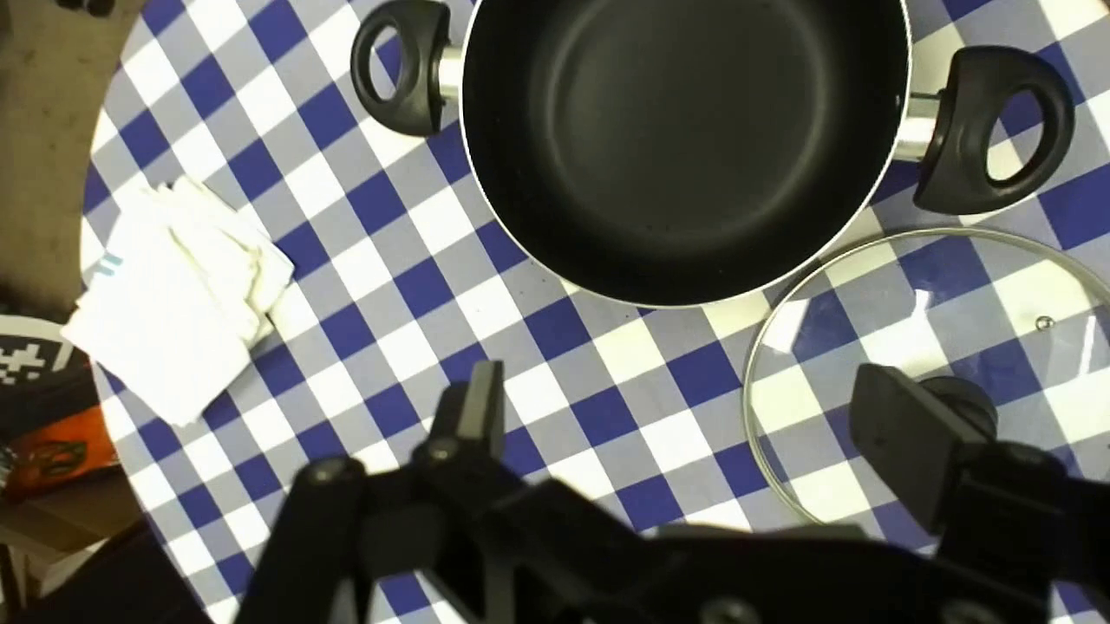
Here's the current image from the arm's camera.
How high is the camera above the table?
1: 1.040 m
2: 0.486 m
2
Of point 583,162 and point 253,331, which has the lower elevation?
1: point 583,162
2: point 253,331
1
